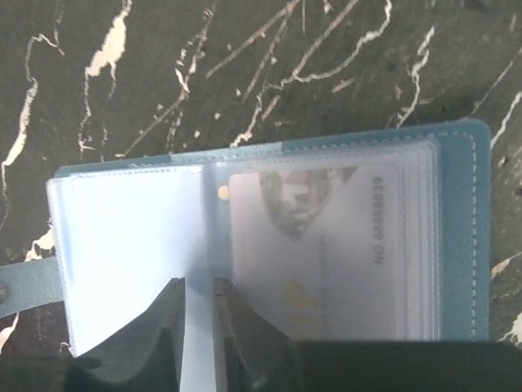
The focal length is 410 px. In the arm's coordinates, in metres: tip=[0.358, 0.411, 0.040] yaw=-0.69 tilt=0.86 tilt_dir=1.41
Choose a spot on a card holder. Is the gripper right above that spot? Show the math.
Card holder: at (459, 230)
Where the gripper would land: (186, 280)
Gap right in the picture ~ 0.085 m
Gap up in the picture ~ 0.023 m
Picture right, in the arm's axes = (cos(yaw), sin(yaw)) = (cos(-0.69), sin(-0.69)) = (0.771, -0.637)
Picture up, in the arm's axes = (-sin(yaw), cos(yaw)) = (0.637, 0.771)
Move = gap right * picture right + gap up * picture up = 0.085 * (0.771, -0.637) + 0.023 * (0.637, 0.771) = (0.080, -0.036) m
Target = tip + move = (0.358, 0.411) + (0.080, -0.036) = (0.438, 0.375) m
Distance to move = sqrt(0.080**2 + (-0.036)**2) = 0.088 m
Lined up (within 0.02 m)? 0.088 >= 0.02, so no
